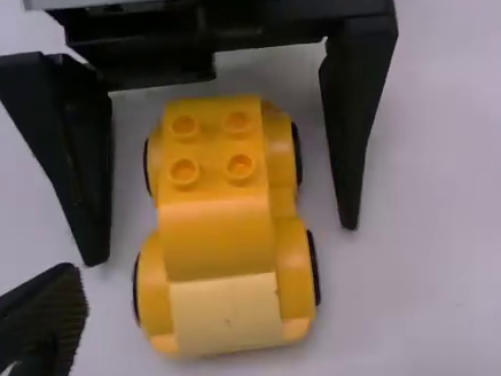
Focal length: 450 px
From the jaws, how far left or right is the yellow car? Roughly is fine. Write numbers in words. left two centimetres
